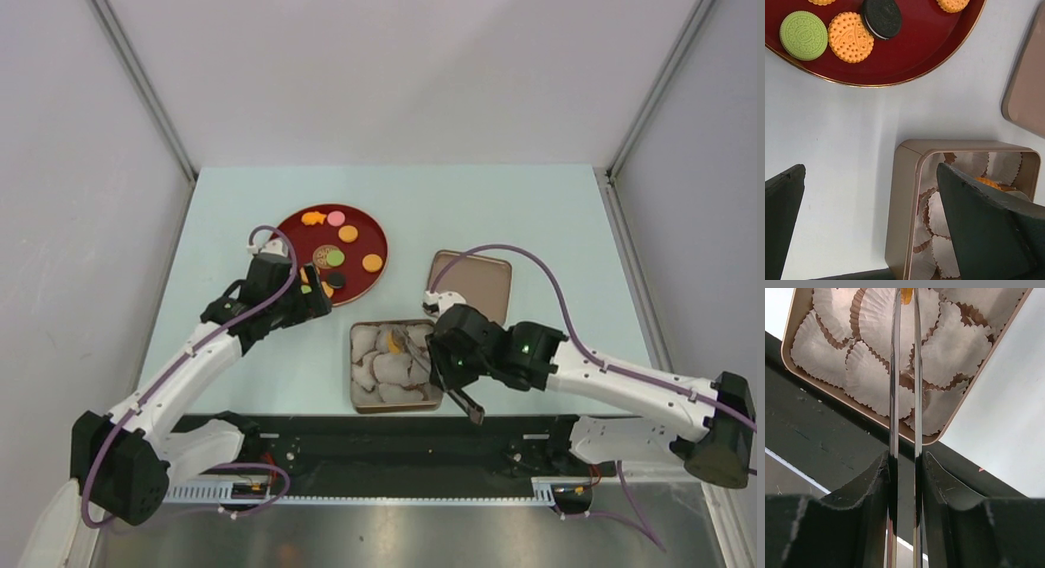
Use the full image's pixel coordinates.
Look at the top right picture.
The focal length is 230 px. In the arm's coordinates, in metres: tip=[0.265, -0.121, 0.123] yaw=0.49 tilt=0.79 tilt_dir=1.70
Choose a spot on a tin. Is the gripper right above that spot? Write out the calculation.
Tin: pixel (905, 198)
Going straight down, the gripper lands at: (837, 142)
Gap right in the image: about 0.067 m
Gap up in the image: about -0.061 m
Image right, in the arm's axes = (cos(yaw), sin(yaw)) = (cos(0.49), sin(0.49)) = (0.882, 0.471)
Image up, in the arm's axes = (-sin(yaw), cos(yaw)) = (-0.471, 0.882)
Move = gap right * image right + gap up * image up = 0.067 * (0.882, 0.471) + (-0.061) * (-0.471, 0.882) = (0.088, -0.022) m
New position = tip + move = (0.265, -0.121) + (0.088, -0.022) = (0.353, -0.143) m
Length of the move = sqrt(0.088^2 + (-0.022)^2) = 0.091 m
Lined up (within 0.02 m)? 0.091 >= 0.02, so no
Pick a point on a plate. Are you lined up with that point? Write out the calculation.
Plate: pixel (917, 53)
Going straight down, the gripper lands at: (837, 142)
Gap right in the image: about 0.095 m
Gap up in the image: about 0.101 m
Image right, in the arm's axes = (cos(yaw), sin(yaw)) = (cos(0.49), sin(0.49)) = (0.882, 0.471)
Image up, in the arm's axes = (-sin(yaw), cos(yaw)) = (-0.471, 0.882)
Move = gap right * image right + gap up * image up = 0.095 * (0.882, 0.471) + 0.101 * (-0.471, 0.882) = (0.036, 0.134) m
New position = tip + move = (0.265, -0.121) + (0.036, 0.134) = (0.301, 0.013) m
Length of the move = sqrt(0.036^2 + 0.134^2) = 0.139 m
Lined up (within 0.02 m)? 0.139 >= 0.02, so no
